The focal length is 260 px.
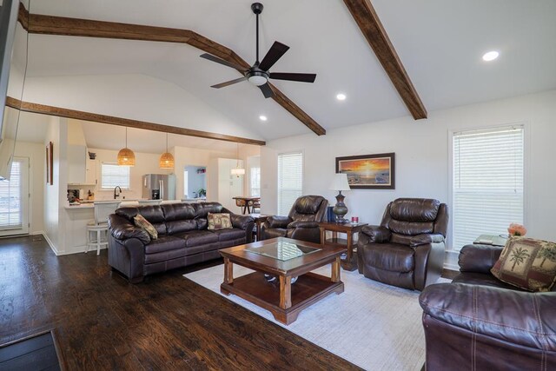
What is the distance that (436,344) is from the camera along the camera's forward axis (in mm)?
1247

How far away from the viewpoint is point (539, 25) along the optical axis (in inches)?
105

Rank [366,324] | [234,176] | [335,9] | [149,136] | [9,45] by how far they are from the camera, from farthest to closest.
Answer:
[234,176]
[149,136]
[335,9]
[366,324]
[9,45]

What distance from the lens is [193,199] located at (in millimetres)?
8906

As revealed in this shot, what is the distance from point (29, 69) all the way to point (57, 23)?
4.01 ft

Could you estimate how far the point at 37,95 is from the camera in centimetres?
380

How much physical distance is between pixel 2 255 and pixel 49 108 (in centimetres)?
317

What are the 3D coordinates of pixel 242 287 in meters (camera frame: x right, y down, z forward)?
(-0.40, 1.16, 2.98)

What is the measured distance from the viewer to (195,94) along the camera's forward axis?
5.67m

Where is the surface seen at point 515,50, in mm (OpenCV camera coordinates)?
(2718, -1541, 2984)

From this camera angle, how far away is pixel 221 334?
2.29 metres

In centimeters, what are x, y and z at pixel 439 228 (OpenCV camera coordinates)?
(222, 59, 359)

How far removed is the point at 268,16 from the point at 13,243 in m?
7.14

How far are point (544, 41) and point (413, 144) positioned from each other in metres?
1.99

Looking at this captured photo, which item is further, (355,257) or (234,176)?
(234,176)

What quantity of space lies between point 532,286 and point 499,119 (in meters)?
2.82

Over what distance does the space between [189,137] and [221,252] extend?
19.3 ft

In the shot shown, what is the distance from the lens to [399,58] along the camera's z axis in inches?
133

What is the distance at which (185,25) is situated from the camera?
11.3ft

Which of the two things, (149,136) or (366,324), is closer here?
(366,324)

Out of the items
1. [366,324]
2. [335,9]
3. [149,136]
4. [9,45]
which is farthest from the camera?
[149,136]

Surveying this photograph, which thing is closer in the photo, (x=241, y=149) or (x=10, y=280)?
(x=10, y=280)

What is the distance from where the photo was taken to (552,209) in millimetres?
3348
